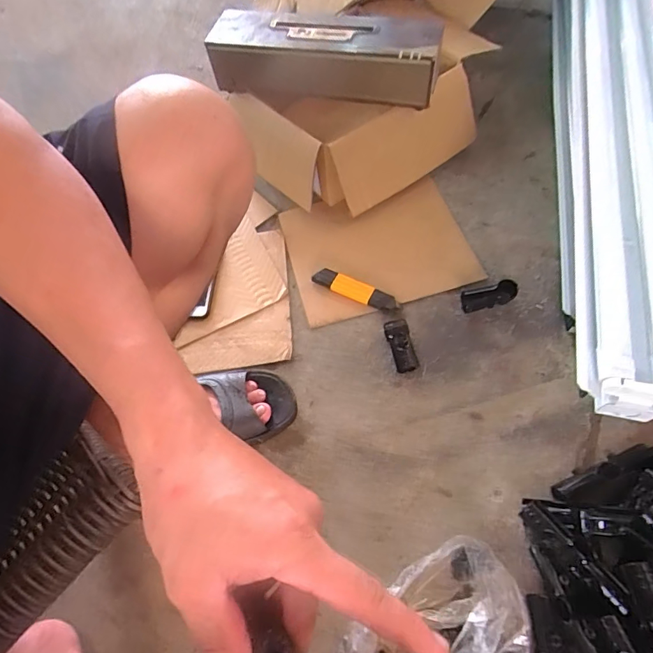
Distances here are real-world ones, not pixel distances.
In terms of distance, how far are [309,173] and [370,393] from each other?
0.378 meters

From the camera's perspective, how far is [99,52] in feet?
4.298

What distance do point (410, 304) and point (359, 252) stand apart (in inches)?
5.05

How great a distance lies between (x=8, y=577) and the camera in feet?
1.217

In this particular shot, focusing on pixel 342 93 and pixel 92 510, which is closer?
pixel 92 510

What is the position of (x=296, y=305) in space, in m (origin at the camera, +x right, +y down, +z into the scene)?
(-0.049, -0.036, 0.725)

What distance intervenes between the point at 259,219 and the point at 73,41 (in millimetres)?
1099

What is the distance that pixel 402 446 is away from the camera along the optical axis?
0.607 metres

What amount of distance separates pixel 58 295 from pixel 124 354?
0.164 ft

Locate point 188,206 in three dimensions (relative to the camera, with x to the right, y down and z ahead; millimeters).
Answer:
(-107, -93, 338)

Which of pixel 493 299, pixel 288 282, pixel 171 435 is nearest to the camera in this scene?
pixel 171 435

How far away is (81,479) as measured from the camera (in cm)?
41.0

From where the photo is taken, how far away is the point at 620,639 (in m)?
0.449

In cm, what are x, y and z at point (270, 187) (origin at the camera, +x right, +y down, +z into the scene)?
(-10.5, -26.3, 82.2)

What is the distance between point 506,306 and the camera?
701 mm

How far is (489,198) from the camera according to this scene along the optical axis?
2.691ft

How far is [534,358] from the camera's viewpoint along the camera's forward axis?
0.661 metres

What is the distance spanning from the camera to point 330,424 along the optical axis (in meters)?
0.630

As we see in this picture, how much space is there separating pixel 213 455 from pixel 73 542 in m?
0.256

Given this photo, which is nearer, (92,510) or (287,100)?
(92,510)

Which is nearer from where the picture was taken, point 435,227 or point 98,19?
point 435,227

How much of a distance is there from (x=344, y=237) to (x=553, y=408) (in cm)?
42.6

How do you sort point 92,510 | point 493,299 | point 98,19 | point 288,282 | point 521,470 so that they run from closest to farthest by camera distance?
1. point 92,510
2. point 521,470
3. point 493,299
4. point 288,282
5. point 98,19
